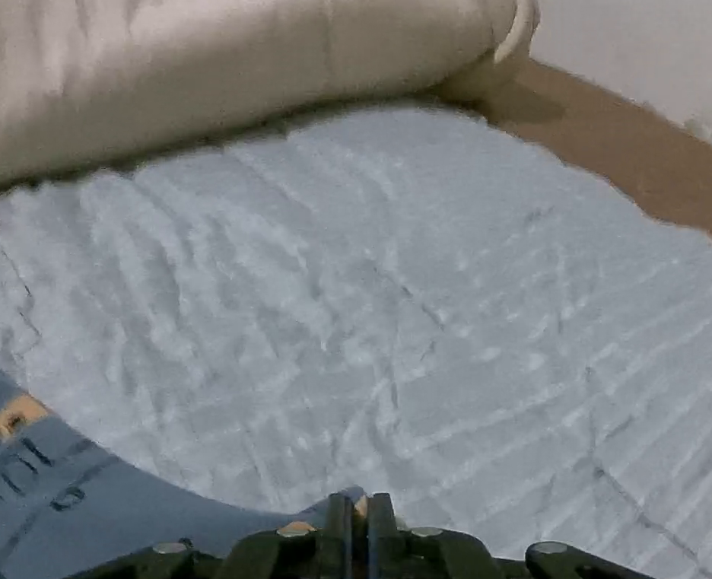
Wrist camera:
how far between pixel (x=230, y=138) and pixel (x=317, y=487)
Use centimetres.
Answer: I get 38.3 centimetres.
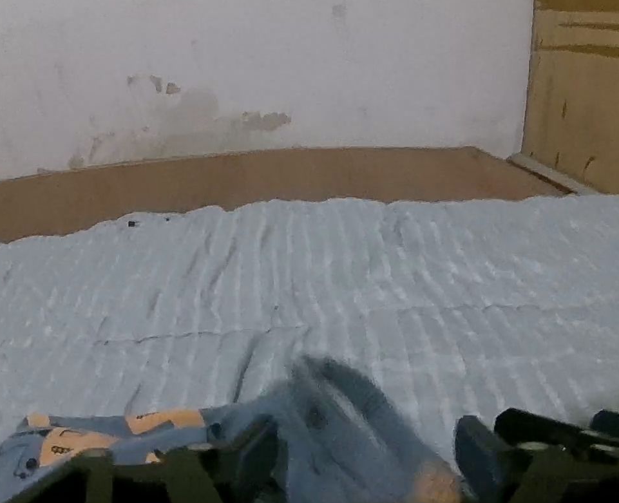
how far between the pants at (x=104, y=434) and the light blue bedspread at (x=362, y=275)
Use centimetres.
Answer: I get 26.4 centimetres.
